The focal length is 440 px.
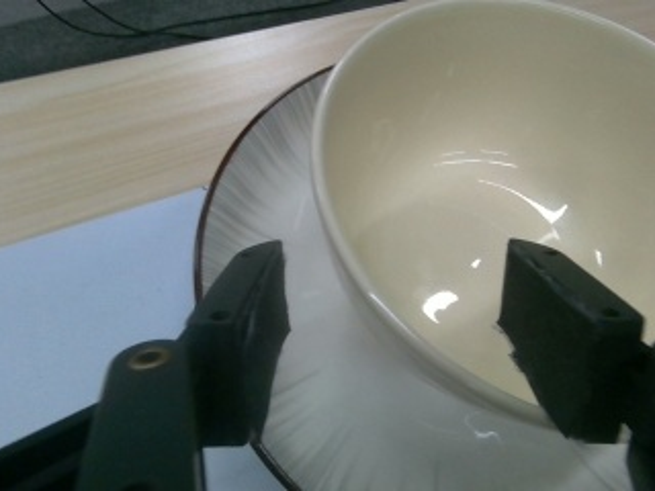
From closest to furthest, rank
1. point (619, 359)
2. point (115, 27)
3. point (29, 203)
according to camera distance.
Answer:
point (619, 359), point (29, 203), point (115, 27)

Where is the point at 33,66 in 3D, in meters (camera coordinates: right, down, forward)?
(-0.696, -0.426, 1.081)

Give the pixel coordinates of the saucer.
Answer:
[267, 205]

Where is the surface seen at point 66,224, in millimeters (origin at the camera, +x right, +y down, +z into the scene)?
(-106, -9, 186)

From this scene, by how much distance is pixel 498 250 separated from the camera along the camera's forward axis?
0.166 metres

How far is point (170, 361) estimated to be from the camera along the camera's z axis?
0.066 metres

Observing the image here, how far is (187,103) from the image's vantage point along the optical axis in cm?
21.9

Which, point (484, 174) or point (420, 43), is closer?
point (420, 43)

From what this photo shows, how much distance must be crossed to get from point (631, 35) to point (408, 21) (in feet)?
0.219

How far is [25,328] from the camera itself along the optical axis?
0.144 meters

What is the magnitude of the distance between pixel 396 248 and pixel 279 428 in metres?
0.075

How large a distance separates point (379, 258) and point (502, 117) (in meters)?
0.066

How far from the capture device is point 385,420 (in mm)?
135

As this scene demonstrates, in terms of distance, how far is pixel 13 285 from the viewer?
0.150 m

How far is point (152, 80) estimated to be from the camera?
0.732 ft

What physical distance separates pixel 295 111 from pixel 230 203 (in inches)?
1.74

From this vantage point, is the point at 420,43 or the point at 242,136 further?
the point at 242,136

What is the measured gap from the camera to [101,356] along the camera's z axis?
143mm
